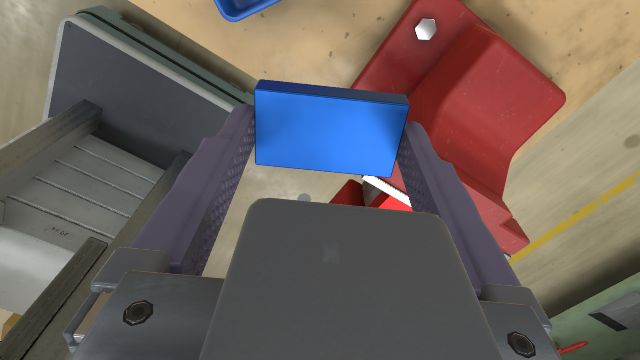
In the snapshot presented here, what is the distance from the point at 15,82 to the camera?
1173mm

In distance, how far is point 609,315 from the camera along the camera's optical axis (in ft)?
4.941

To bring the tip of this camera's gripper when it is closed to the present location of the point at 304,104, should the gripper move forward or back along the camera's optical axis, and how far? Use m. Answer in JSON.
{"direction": "back", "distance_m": 0.019}

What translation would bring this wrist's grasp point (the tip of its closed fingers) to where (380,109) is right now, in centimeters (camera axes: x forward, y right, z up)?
(-1.9, 2.3, 0.5)

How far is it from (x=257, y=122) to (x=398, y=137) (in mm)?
66

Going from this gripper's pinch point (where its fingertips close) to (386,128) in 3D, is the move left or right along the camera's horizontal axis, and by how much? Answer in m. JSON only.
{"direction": "right", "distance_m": 0.027}

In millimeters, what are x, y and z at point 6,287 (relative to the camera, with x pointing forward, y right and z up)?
(843, -804, -276)

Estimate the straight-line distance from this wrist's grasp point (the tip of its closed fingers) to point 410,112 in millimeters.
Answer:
135

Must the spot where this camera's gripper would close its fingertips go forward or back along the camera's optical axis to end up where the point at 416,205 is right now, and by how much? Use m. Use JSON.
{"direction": "back", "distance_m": 0.040}

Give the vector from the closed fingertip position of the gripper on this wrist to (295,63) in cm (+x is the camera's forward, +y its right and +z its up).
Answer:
(13.3, -2.6, 8.0)

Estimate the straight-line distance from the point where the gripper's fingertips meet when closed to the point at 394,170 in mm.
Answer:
69

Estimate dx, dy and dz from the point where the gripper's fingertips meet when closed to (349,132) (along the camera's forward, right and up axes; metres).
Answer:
(-0.012, 0.010, -0.004)

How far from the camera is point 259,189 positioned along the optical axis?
1412 mm

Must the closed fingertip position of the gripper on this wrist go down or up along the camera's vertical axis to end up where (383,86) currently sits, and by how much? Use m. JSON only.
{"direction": "up", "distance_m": 0.058}

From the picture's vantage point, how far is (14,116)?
1250 millimetres

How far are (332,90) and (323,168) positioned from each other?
0.127ft

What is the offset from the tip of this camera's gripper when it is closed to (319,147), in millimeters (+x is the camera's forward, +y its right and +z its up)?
(-7, -4, -11)

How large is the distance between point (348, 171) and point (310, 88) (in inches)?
1.77

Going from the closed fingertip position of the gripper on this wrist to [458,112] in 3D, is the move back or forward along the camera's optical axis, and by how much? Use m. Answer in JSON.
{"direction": "forward", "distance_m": 0.075}

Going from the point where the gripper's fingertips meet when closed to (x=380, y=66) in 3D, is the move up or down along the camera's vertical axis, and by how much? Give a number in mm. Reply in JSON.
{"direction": "up", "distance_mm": 72}
